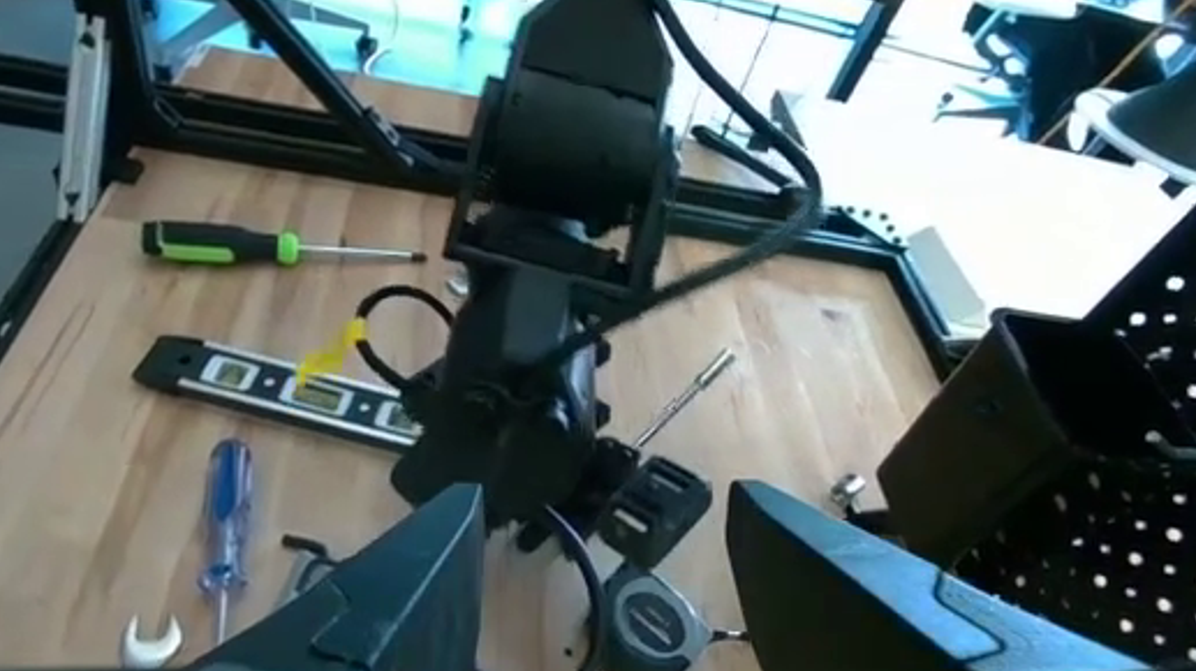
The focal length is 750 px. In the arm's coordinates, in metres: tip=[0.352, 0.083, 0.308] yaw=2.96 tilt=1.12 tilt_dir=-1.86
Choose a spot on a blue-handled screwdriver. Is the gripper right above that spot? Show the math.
Blue-handled screwdriver: at (232, 463)
Where the gripper would land: below the picture
Offset right in the picture ≈ -0.135 m
Offset up in the picture ≈ 0.201 m
Picture right, in the arm's axes = (cos(yaw), sin(yaw)) = (cos(2.96), sin(2.96)) = (-0.984, 0.181)
Picture up, in the arm's axes = (-sin(yaw), cos(yaw)) = (-0.181, -0.984)
Move = offset right × picture right + offset up × picture up = -0.135 × (-0.984, 0.181) + 0.201 × (-0.181, -0.984) = (0.096, -0.222) m
Goal = tip + move = (0.352, 0.083) + (0.096, -0.222) = (0.448, -0.139) m
Length of the move = √(0.096² + (-0.222)²) = 0.242 m
Lined up (within 0.02 m)? 0.242 ≥ 0.02, so no
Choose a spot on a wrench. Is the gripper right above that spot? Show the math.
Wrench: at (144, 651)
Where the gripper would land: below the picture
Offset right in the picture ≈ -0.152 m
Offset up in the picture ≈ 0.097 m
Picture right, in the arm's axes = (cos(yaw), sin(yaw)) = (cos(2.96), sin(2.96)) = (-0.984, 0.181)
Picture up, in the arm's axes = (-sin(yaw), cos(yaw)) = (-0.181, -0.984)
Move = offset right × picture right + offset up × picture up = -0.152 × (-0.984, 0.181) + 0.097 × (-0.181, -0.984) = (0.132, -0.123) m
Goal = tip + move = (0.352, 0.083) + (0.132, -0.123) = (0.484, -0.040) m
Length of the move = √(0.132² + (-0.123)²) = 0.180 m
Lined up (within 0.02 m)? 0.180 ≥ 0.02, so no
